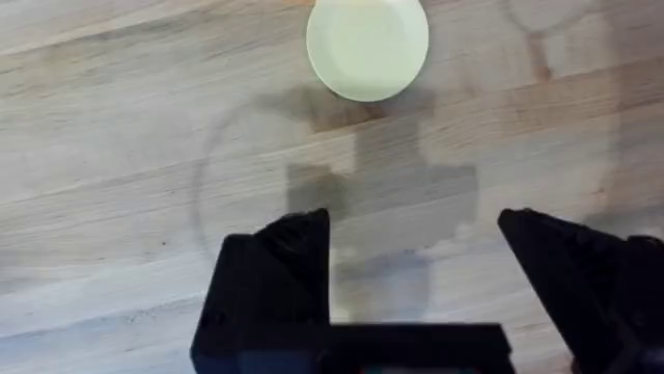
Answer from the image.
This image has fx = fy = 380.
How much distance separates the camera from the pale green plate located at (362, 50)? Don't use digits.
Fourteen inches
